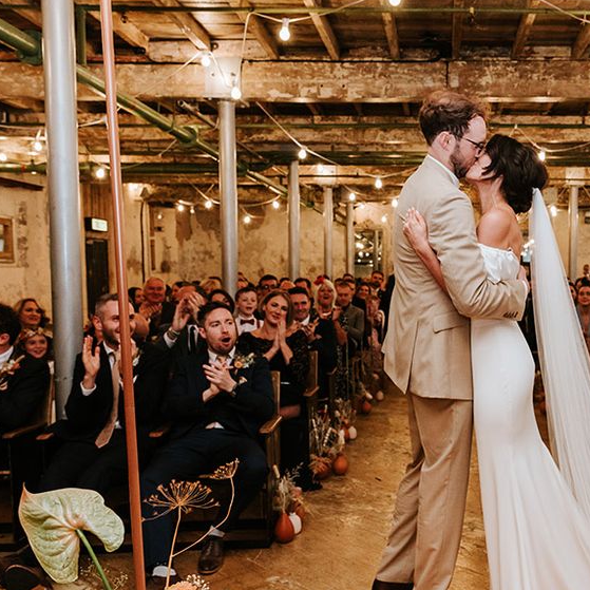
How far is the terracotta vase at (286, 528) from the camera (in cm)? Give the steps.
Endpoints: (280, 513), (287, 543)
Physical size ~ 15.3 cm
Apparent size = sqrt((287 - 280)**2 + (543 - 513)**2) = 31 px
Focal length ~ 730 px
Distance from the camera = focal length * physical size / apparent size = 730 * 15.3 / 31 = 360.3 cm
